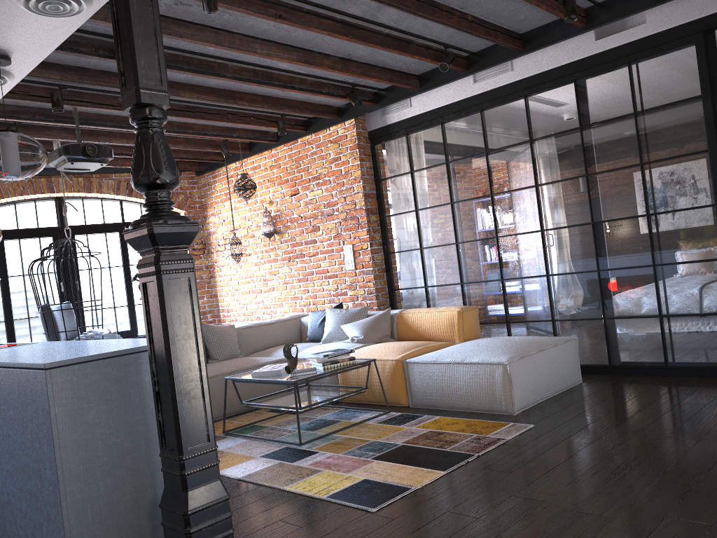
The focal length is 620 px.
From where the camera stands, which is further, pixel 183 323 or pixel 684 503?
pixel 684 503

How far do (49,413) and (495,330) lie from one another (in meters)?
4.10

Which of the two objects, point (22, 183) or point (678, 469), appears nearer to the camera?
point (678, 469)

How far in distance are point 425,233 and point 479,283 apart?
0.75m

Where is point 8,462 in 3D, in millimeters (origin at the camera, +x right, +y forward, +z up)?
(-1400, 2485, -759)

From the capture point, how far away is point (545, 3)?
4048 millimetres

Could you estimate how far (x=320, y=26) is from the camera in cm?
400

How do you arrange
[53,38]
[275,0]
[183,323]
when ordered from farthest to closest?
[275,0] → [53,38] → [183,323]

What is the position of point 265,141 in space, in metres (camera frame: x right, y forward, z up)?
(-1.04, 6.89, 1.46)

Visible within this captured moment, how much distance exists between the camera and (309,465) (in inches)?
134

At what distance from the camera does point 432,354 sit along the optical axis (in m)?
4.55

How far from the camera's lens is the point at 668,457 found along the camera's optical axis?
286 centimetres

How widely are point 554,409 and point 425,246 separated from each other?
239cm

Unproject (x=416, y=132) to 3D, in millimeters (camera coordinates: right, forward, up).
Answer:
(554, 5958, 1345)

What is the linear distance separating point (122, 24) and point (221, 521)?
1765mm

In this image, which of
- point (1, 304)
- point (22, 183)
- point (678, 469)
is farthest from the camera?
point (1, 304)

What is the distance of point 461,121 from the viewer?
560cm

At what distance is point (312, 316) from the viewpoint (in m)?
6.23

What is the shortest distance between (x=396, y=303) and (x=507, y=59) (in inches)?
100

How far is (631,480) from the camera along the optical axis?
2.64 meters

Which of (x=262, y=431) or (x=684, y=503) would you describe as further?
(x=262, y=431)

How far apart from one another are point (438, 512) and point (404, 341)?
267 cm

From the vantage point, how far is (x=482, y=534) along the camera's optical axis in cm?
230
